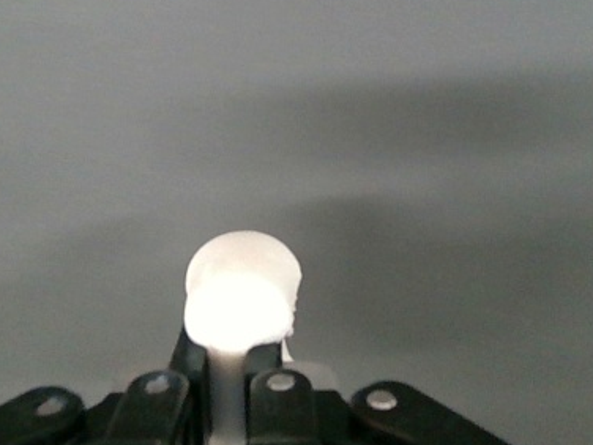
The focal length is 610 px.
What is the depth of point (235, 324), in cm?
13.5
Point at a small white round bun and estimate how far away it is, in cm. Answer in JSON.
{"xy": [243, 276], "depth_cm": 13.8}
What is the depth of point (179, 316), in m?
0.246
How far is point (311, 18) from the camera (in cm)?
21.7
